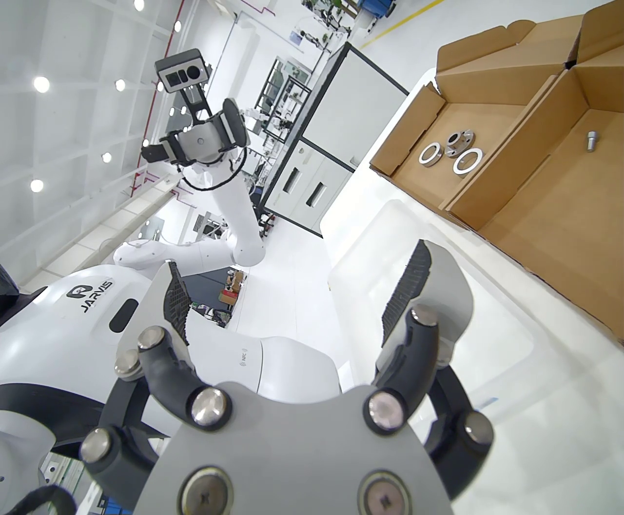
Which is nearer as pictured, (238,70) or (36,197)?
(36,197)

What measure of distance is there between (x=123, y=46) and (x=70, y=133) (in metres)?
1.926

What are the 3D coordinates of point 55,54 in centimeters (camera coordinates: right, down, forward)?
(-358.0, -289.9, 308.9)

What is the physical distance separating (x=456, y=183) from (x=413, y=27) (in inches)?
143.22

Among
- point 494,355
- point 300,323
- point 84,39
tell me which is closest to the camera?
point 494,355

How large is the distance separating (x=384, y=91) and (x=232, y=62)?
6077 mm

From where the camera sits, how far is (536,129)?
0.257 m

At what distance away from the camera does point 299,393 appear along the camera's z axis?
1.425 feet

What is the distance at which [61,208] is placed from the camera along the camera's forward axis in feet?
14.778

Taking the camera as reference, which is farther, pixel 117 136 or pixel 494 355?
pixel 117 136

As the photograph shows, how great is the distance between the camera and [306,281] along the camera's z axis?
2.784 m

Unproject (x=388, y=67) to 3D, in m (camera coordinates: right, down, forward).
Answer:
(1.179, -2.370, 2.889)

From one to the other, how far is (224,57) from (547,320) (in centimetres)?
705.1

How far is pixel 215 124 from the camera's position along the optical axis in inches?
12.57

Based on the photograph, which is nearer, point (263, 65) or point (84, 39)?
point (84, 39)

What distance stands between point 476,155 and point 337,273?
0.317m

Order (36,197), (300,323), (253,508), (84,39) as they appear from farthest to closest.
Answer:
1. (36,197)
2. (84,39)
3. (300,323)
4. (253,508)

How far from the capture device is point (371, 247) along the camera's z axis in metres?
0.441

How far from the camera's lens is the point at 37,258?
4376mm

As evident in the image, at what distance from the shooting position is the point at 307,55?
16.999ft

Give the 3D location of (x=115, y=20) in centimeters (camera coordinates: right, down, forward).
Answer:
(-314.4, -398.7, 367.7)

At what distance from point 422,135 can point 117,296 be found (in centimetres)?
71.7

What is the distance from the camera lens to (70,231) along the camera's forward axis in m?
4.905
